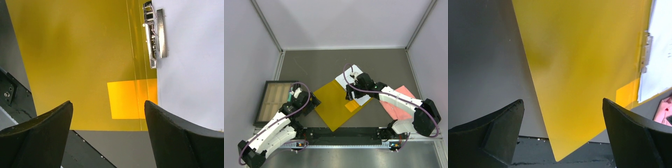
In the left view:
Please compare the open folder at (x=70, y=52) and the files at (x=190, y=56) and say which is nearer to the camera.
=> files
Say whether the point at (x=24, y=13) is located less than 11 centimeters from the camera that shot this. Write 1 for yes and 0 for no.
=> 0
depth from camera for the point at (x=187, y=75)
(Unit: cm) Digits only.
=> 20.1
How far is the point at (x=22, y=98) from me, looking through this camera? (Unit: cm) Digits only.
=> 36.1
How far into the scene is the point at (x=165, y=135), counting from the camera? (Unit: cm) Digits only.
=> 9.3
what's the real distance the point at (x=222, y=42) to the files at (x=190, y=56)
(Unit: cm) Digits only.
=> 3.9
